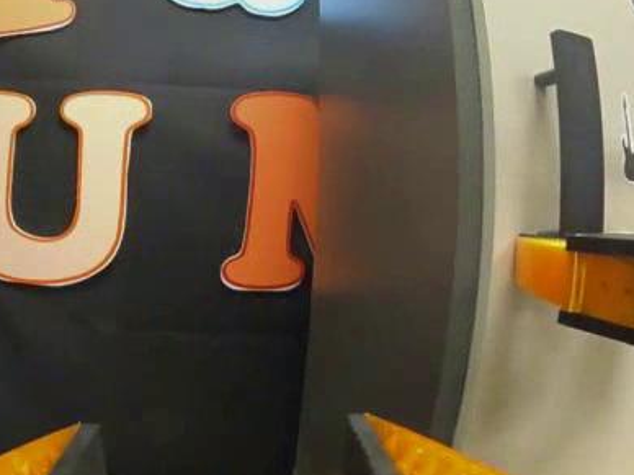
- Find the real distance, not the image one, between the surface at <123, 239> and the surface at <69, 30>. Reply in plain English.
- The straight-line distance between the surface at <123, 239> and the surface at <69, 30> is 368 mm.
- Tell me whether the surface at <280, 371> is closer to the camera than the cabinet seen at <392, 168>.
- Nope
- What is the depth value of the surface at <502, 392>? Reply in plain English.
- In camera coordinates, the surface at <502, 392> has a depth of 296 mm.
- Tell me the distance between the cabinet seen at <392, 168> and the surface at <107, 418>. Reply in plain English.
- The distance of the cabinet seen at <392, 168> from the surface at <107, 418> is about 588 mm.
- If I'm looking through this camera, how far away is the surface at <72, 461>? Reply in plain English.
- In camera coordinates, the surface at <72, 461> has a depth of 121 mm.
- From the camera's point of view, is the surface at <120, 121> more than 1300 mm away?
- Nope
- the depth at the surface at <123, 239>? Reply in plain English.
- The image puts the surface at <123, 239> at a depth of 681 mm.
